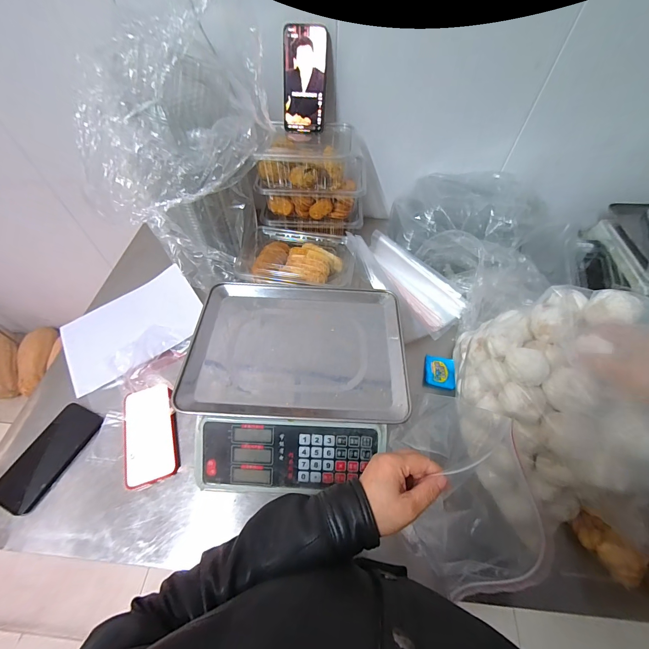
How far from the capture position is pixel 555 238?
30.34 inches

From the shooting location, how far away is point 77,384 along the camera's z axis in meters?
0.57

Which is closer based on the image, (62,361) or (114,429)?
(114,429)

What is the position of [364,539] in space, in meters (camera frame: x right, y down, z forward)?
(0.036, 0.193, 0.277)

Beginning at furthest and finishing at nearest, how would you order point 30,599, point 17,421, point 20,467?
1. point 30,599
2. point 17,421
3. point 20,467

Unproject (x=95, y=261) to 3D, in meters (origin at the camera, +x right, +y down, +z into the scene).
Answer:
(-1.042, -0.288, 1.412)

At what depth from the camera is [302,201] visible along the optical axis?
68.3 cm

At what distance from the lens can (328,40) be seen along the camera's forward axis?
0.56 m

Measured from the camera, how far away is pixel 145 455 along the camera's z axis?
1.637 feet

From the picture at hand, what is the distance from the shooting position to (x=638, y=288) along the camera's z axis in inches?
24.83

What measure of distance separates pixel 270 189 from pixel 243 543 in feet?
2.04

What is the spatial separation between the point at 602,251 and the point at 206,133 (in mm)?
837

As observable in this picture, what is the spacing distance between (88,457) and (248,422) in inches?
11.38

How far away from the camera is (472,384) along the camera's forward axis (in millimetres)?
448

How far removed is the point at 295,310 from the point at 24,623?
1.31m

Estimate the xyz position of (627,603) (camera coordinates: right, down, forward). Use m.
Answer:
(0.407, 0.375, 0.417)

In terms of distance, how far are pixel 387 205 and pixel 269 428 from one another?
0.65m

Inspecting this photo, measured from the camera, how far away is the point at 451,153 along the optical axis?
73.6 centimetres

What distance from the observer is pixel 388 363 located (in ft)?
1.55

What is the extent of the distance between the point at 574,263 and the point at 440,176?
0.34 m

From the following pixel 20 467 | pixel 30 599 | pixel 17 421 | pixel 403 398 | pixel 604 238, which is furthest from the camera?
pixel 30 599

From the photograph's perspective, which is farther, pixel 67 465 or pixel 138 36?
pixel 67 465

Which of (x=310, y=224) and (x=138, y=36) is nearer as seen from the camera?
(x=138, y=36)
